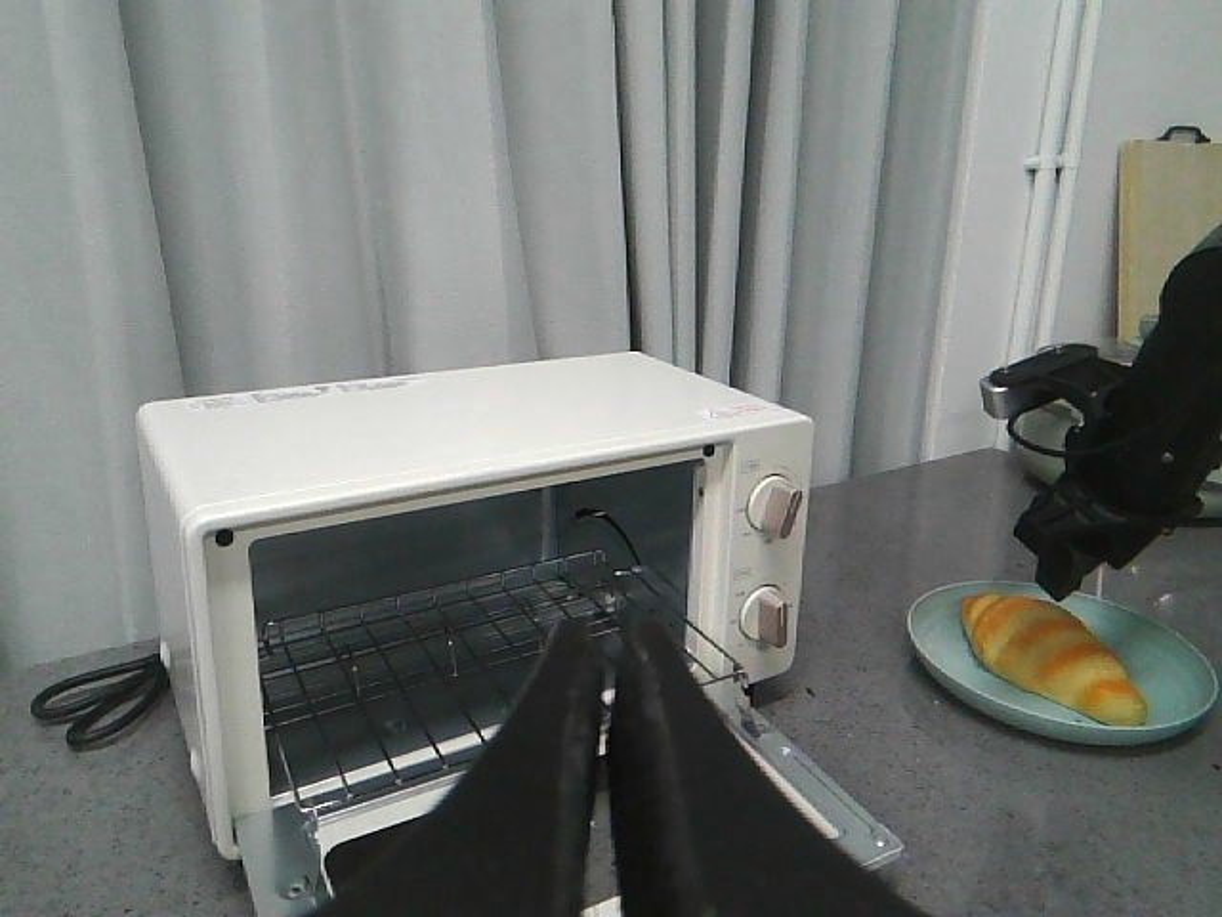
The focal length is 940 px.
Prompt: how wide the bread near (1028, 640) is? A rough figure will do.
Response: I'd say 6 centimeters.

